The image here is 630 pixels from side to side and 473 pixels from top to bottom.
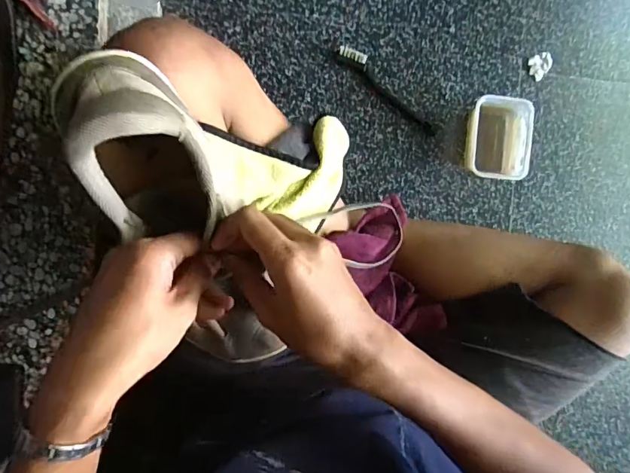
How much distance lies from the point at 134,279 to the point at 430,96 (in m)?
0.488

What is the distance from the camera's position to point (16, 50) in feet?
1.375

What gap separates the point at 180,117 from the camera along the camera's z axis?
301mm

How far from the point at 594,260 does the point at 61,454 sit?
50.6 cm

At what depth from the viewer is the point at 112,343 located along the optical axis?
0.969 feet

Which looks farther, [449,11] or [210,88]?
[449,11]

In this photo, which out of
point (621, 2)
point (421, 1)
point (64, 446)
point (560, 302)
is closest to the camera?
point (64, 446)

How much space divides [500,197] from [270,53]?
383 millimetres

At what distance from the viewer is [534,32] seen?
0.804m

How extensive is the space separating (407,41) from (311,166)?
0.313 m

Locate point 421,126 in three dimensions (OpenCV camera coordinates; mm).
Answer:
(151, -157, 640)

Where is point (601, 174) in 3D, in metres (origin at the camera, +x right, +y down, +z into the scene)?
(0.537, -0.117, 0.821)

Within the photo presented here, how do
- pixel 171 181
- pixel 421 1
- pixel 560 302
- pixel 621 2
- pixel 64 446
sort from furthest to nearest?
pixel 621 2
pixel 421 1
pixel 560 302
pixel 171 181
pixel 64 446

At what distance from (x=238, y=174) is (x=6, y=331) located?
10.48 inches

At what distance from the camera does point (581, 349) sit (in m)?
0.467

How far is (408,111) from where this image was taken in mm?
639

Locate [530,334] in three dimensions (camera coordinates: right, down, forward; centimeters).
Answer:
(23.1, 10.5, 47.5)

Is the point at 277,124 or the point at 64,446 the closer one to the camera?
the point at 64,446

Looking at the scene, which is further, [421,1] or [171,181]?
[421,1]

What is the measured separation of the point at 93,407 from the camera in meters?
0.284

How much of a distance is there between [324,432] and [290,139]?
279 mm

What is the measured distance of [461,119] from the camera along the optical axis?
2.115 feet

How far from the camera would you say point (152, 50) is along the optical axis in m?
0.357
